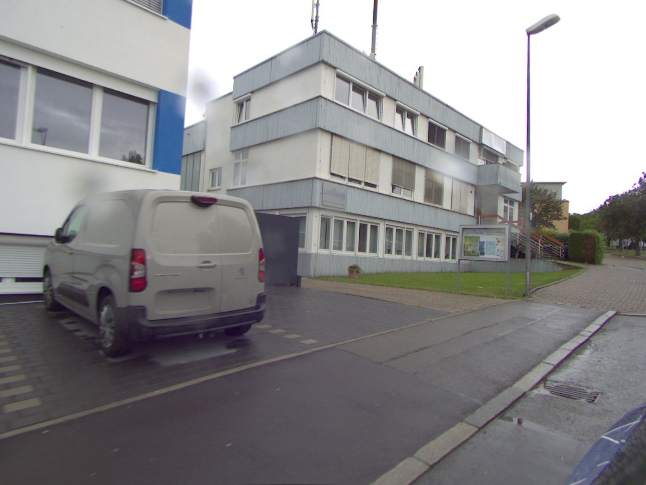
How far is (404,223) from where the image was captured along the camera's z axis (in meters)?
21.6

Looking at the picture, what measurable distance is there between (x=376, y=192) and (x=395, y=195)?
1578mm

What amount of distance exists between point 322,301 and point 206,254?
436 cm

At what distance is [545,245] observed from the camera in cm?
2792

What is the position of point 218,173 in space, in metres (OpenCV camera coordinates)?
(-6.07, -3.85, 22.78)

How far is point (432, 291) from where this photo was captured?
12.0 meters

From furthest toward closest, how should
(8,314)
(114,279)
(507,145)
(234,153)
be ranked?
(507,145), (234,153), (8,314), (114,279)

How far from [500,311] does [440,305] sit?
1.14 meters

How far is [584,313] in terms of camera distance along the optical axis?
28.9ft

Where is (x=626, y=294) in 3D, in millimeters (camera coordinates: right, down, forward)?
(8602, 1402, 12125)

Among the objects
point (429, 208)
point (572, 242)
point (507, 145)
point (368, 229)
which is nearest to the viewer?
point (368, 229)

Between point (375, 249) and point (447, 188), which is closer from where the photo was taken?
point (375, 249)

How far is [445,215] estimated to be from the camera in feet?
79.8

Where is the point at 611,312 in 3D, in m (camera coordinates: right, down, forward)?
(6.31, 1.47, 9.33)

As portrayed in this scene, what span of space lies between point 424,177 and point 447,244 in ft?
14.7

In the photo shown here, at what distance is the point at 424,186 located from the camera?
2298 centimetres

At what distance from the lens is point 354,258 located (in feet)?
60.9

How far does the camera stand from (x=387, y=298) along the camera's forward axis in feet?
30.9

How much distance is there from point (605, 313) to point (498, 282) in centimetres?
641

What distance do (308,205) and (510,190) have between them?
19.2m

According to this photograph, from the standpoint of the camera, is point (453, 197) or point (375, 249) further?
point (453, 197)

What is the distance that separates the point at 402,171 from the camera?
70.0 feet

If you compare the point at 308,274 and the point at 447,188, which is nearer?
the point at 308,274
